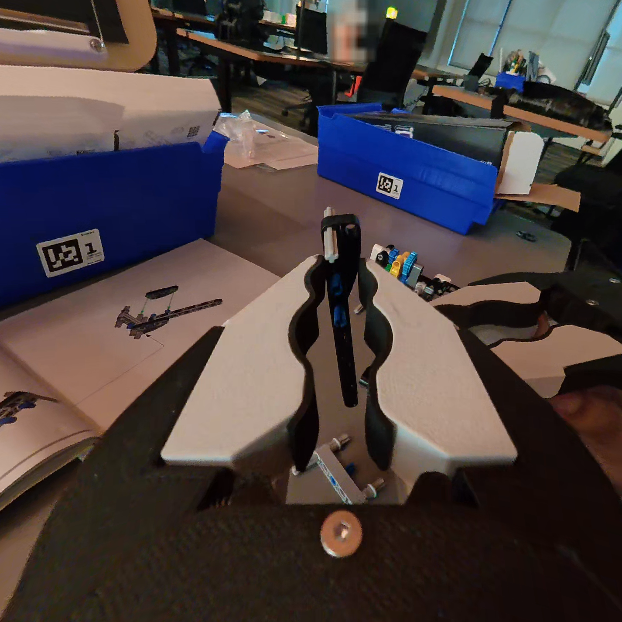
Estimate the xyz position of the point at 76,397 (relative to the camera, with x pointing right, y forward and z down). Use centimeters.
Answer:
(-13.2, 22.2, 4.8)

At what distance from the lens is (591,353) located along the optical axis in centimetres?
14.6

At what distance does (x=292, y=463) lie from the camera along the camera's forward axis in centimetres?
7.5

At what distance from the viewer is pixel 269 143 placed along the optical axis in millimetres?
670

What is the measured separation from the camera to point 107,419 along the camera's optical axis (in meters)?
0.213

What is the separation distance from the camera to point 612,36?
4.314 meters

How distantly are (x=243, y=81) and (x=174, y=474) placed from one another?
16.920 feet

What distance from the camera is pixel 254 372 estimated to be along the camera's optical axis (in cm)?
8.4

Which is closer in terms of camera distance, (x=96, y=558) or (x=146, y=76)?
(x=96, y=558)

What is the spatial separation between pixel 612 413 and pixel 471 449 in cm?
18.6

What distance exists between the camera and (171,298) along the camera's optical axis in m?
0.296

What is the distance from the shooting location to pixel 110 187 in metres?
0.269

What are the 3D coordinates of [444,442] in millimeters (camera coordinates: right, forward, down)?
(26, 65, 25)

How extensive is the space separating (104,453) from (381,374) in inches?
2.20

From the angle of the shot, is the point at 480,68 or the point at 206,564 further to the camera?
the point at 480,68

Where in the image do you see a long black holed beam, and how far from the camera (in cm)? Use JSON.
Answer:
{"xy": [342, 328], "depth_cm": 15.3}

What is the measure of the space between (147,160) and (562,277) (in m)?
0.301

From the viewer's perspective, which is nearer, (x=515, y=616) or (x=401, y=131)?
(x=515, y=616)
